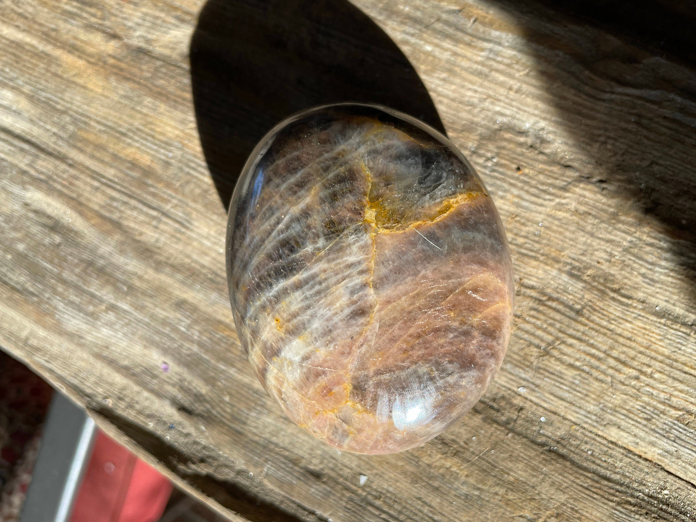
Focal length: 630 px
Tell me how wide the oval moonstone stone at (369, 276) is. Roughly 53mm.
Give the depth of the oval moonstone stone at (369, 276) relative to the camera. Roughly 115mm.
